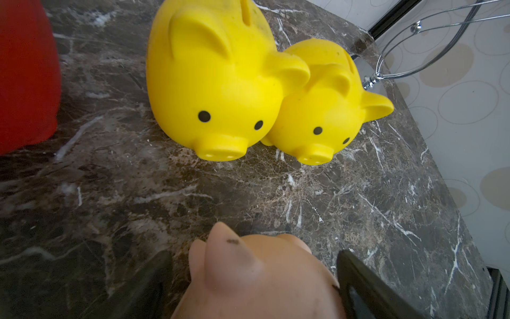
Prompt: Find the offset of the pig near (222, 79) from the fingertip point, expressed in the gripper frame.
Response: Left: 1.7 cm; up: 8.1 cm; forward: 4.3 cm.

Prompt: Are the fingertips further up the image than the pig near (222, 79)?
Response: No.

